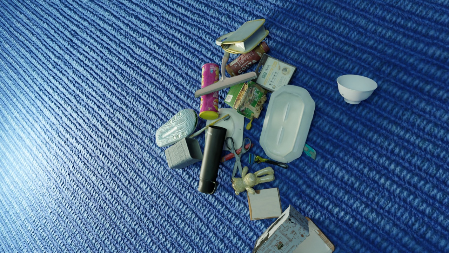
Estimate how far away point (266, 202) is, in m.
1.096
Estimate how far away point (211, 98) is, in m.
1.192
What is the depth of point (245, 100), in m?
1.093
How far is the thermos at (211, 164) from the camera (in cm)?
116.6
